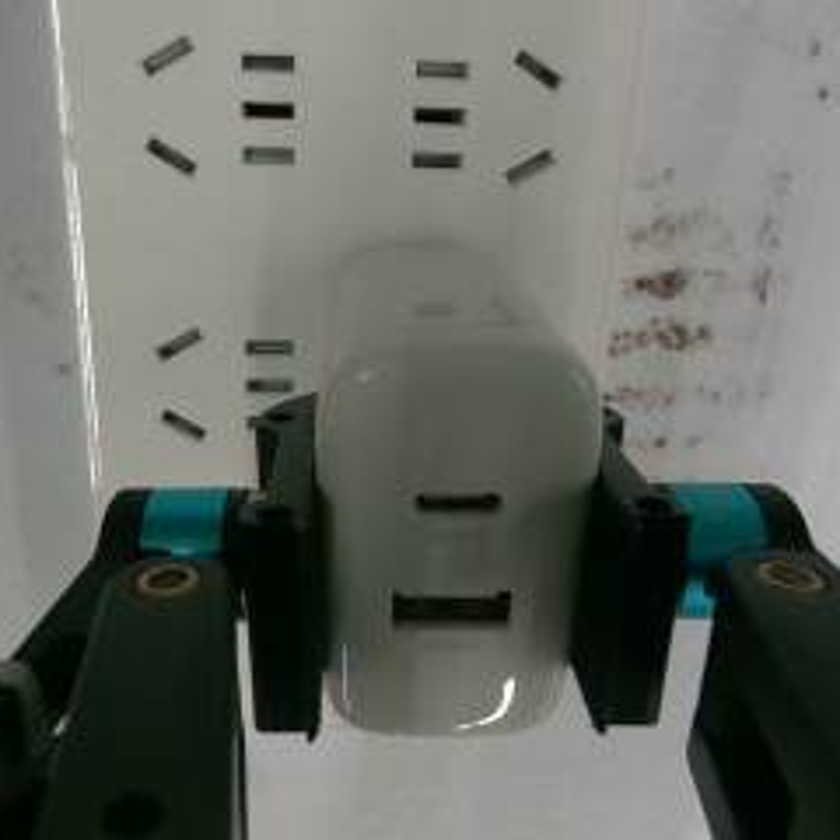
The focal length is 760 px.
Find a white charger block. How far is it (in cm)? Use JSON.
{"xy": [460, 404], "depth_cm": 7.9}
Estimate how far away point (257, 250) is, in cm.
11.7
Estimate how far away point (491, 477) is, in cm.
8.2
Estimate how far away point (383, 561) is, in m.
0.085
